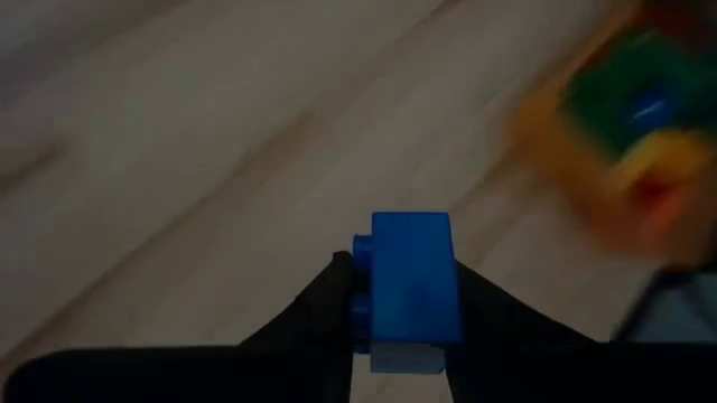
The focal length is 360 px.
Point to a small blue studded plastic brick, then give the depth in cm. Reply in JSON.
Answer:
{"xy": [412, 280], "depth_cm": 8.2}

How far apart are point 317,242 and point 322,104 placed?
103 mm

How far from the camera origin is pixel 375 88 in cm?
28.7

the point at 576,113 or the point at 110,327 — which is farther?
the point at 576,113

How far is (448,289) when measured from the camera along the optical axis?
0.081 meters

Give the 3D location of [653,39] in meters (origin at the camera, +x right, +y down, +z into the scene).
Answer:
(0.265, -0.150, 0.325)

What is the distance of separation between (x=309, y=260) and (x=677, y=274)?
37.4 cm

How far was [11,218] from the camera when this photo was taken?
21.3 cm

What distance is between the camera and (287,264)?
256 mm

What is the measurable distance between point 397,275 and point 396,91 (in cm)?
23.7

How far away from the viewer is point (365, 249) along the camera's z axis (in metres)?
0.089

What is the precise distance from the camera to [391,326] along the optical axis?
76 mm

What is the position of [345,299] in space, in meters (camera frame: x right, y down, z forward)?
(-0.003, 0.020, 0.077)

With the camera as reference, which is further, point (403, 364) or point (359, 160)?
point (359, 160)

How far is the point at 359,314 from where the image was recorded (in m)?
0.080

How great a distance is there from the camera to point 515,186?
12.50 inches

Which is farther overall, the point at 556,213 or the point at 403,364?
the point at 556,213

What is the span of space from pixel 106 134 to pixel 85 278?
9.1cm
